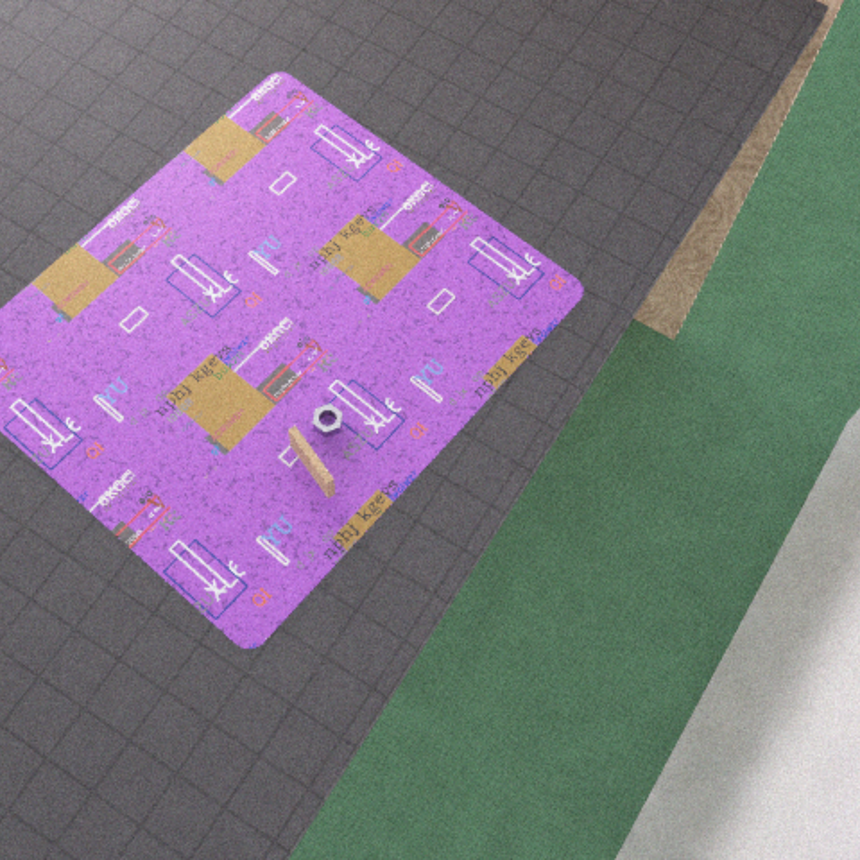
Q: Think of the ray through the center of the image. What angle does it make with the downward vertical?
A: about 24 deg
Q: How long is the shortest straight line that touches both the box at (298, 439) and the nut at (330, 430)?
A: about 1.9 cm
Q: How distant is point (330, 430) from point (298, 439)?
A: about 4.4 cm
